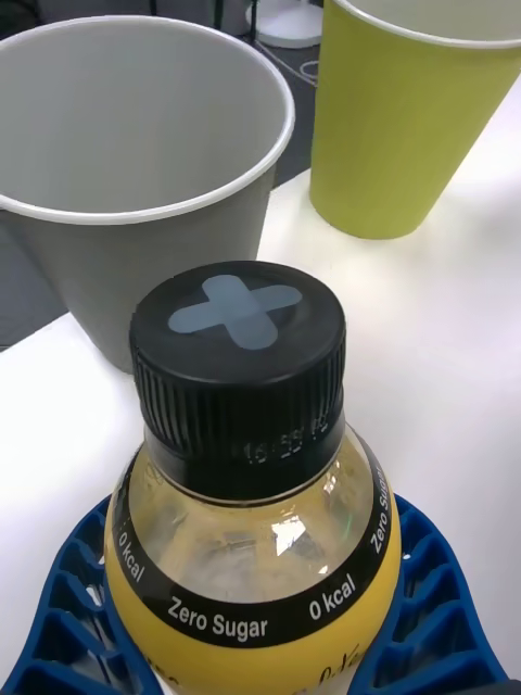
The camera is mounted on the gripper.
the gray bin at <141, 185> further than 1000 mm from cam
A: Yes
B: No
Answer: B
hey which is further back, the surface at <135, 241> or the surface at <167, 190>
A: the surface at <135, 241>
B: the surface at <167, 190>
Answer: B
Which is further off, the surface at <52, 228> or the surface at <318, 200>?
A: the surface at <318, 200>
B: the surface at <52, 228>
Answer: A
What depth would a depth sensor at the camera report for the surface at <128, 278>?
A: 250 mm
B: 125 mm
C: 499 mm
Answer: A
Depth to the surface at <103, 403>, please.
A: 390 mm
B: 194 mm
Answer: A
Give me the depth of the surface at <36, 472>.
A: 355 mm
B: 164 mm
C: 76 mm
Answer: A
